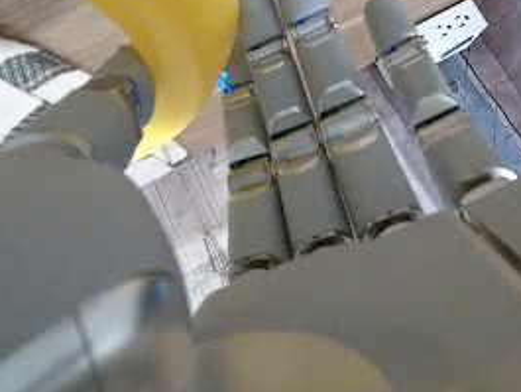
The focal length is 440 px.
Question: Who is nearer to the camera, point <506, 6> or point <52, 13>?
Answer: Point <52, 13>

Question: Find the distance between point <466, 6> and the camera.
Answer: 23 in

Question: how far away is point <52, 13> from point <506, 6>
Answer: 26 in

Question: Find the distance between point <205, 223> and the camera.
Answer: 24 in

